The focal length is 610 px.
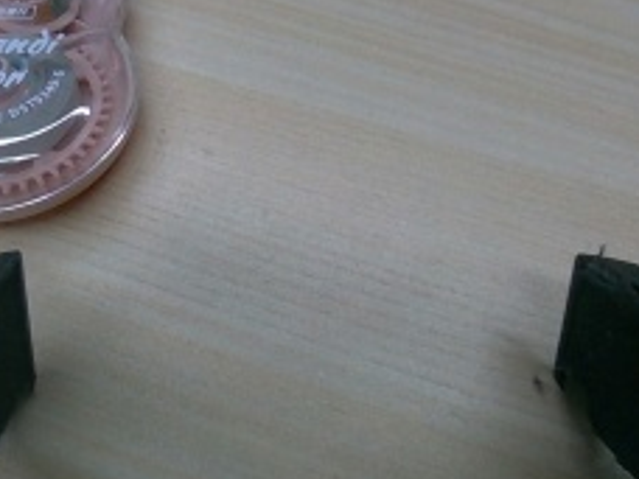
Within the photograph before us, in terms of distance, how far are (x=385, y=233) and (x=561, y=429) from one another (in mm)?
43

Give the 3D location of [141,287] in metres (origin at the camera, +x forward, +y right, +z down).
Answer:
(0.106, -0.032, 0.008)

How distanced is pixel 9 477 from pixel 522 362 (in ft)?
0.280

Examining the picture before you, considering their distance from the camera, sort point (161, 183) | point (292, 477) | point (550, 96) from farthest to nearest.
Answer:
point (550, 96), point (161, 183), point (292, 477)

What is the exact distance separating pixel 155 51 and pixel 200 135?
0.026 m

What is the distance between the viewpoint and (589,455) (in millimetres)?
102

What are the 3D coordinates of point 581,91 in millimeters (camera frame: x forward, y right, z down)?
(138, 55, -32)

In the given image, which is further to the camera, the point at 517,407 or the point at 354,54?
the point at 354,54

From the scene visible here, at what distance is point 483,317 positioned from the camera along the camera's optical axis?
0.363 feet

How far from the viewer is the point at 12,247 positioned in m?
0.106

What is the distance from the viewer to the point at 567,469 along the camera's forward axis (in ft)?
0.329

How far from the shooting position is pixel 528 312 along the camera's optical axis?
11.2 cm

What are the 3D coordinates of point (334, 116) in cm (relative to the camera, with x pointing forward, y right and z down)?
(12.8, 0.3, -2.6)

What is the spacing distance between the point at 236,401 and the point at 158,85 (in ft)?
0.227

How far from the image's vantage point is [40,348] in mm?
98

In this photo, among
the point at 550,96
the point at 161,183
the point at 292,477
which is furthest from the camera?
the point at 550,96

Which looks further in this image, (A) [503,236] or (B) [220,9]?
(B) [220,9]

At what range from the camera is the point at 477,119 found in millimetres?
131

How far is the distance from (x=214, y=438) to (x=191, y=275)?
29 mm

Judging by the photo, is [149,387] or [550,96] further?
[550,96]

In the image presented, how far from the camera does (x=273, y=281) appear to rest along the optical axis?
109 millimetres

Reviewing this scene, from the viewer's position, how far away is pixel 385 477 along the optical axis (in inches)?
3.78

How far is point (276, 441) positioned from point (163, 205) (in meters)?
0.048
